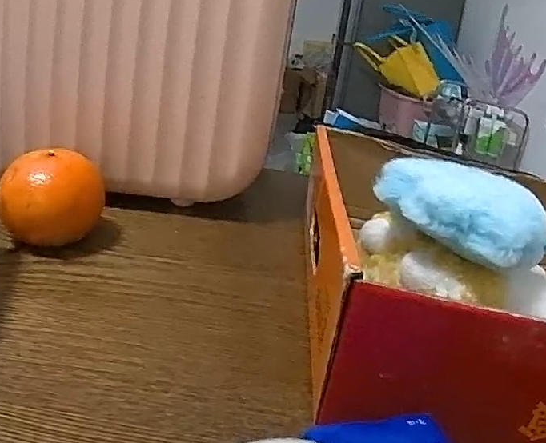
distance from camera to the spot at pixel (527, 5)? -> 2019 millimetres
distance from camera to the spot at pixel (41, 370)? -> 235 millimetres
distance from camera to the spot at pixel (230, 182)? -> 397 millimetres
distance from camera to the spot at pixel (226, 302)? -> 311 millimetres
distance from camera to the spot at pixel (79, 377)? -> 235 millimetres
